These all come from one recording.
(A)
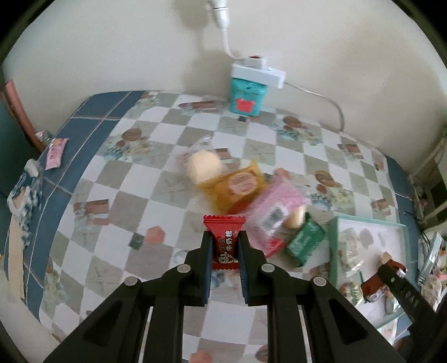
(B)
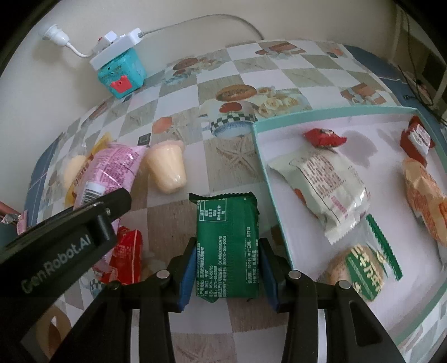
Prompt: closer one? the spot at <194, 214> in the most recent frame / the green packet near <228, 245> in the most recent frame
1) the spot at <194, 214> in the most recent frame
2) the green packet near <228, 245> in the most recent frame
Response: 2)

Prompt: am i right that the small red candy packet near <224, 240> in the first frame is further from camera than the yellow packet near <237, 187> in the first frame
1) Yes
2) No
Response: 2)

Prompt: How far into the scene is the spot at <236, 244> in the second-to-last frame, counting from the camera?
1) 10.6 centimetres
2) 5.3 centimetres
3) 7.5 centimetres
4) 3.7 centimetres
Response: 1)

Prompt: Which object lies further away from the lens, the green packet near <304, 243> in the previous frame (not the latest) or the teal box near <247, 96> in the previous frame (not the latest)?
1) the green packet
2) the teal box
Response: 2)

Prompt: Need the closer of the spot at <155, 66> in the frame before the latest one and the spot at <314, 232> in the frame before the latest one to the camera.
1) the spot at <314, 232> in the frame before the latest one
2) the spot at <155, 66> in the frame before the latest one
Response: 1)

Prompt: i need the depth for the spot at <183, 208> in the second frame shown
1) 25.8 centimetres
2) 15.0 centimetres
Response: 2)

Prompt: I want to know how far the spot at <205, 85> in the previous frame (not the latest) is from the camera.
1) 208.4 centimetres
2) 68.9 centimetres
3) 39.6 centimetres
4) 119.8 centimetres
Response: 3)

